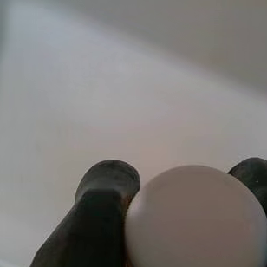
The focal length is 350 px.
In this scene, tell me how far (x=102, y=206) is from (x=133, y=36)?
0.09 meters

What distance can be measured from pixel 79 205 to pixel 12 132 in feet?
0.38

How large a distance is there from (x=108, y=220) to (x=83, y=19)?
102mm

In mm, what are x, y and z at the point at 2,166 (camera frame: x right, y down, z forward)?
(-69, 18, 187)

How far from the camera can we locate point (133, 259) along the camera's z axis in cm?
6.6

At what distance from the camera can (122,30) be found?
14.7cm

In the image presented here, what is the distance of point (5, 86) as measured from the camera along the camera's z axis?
0.17 m

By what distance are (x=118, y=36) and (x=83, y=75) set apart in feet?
0.08

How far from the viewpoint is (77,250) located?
6.0cm

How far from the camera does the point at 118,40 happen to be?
14.9 cm

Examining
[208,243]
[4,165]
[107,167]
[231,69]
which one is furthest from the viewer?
[4,165]

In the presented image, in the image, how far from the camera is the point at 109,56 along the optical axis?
0.15 metres

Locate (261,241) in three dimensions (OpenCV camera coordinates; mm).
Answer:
(24, 21, 64)

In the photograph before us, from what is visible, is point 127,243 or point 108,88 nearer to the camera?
point 127,243

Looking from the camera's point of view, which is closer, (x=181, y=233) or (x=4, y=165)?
(x=181, y=233)

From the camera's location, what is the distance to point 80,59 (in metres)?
0.15

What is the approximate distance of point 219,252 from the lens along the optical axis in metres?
0.06
